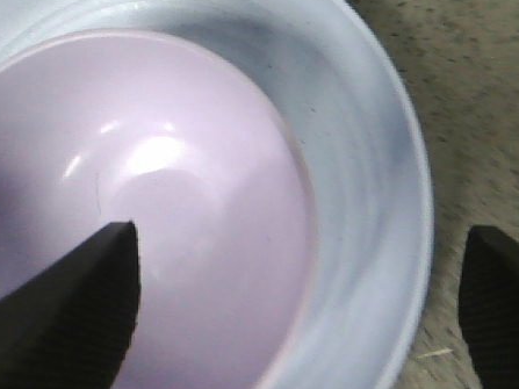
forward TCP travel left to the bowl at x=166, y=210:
8.6 cm
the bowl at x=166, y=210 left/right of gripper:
left
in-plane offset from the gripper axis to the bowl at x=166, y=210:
5.2 cm left; 3.7 cm down
